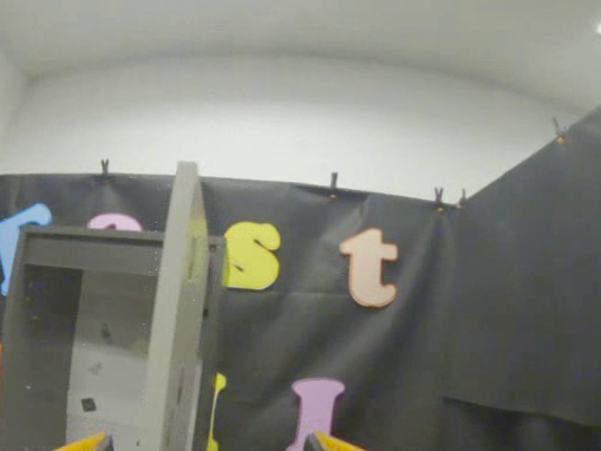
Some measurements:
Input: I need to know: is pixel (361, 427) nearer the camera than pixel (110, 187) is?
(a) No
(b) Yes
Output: b
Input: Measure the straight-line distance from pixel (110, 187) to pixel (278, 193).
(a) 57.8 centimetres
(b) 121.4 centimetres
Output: a
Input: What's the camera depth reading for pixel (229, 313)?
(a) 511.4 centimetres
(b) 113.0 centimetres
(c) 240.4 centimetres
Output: b
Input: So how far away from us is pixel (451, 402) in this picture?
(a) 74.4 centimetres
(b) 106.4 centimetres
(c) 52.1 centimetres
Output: b
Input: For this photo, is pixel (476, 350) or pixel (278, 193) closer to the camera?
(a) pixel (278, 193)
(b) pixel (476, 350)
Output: b
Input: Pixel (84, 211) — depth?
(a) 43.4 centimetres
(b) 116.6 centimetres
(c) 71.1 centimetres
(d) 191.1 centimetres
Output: b
